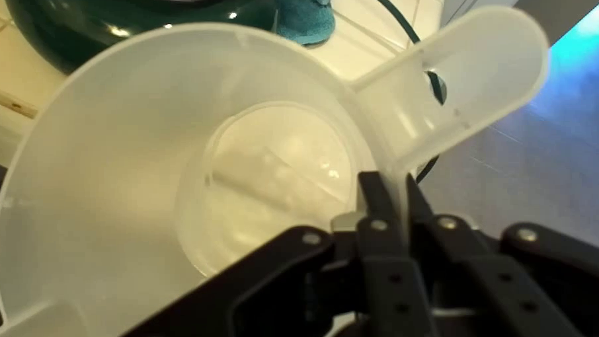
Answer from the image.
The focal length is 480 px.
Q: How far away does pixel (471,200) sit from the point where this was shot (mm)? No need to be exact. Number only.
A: 1818
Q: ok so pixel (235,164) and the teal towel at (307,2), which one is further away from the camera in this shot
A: teal towel at (307,2)
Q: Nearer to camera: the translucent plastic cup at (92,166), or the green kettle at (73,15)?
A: translucent plastic cup
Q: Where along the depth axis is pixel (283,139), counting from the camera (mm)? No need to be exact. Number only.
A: 193
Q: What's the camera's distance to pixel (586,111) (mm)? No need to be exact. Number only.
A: 2498
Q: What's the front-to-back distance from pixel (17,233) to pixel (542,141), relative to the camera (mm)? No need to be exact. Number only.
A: 2037
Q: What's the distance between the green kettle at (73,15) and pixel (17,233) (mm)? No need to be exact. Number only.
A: 208
